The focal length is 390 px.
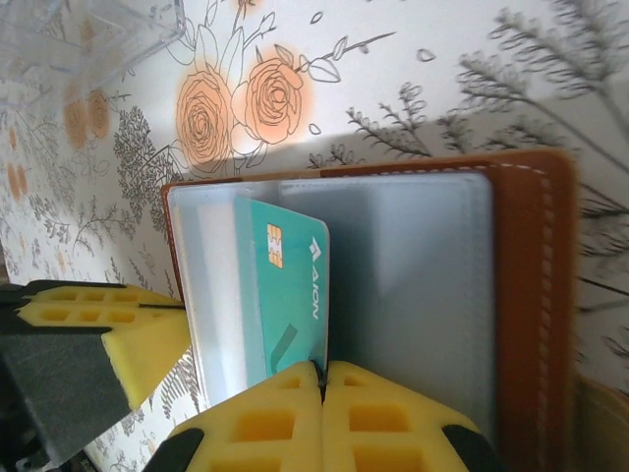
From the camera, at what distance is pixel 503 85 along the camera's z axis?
78 millimetres

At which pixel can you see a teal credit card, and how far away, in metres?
[285,290], 0.102 metres

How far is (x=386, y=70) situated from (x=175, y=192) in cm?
9.1

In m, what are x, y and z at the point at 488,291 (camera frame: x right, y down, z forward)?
(0.034, 0.011, 0.075)

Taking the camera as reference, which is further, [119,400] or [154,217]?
[154,217]

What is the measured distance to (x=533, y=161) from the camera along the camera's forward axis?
0.226ft

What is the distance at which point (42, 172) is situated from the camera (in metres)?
0.31

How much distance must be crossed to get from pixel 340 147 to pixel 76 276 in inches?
11.23

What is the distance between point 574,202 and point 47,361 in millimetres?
164

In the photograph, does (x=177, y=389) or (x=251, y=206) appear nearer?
(x=251, y=206)

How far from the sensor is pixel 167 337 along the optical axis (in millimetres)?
161

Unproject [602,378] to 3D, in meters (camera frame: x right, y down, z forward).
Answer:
(0.057, 0.028, 0.076)

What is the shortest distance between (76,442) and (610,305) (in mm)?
178

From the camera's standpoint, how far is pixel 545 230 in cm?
6.9

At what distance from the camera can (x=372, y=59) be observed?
3.80 inches

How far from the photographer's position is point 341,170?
0.10 meters

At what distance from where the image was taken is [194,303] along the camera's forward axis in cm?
15.3

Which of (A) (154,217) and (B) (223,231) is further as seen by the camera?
(A) (154,217)
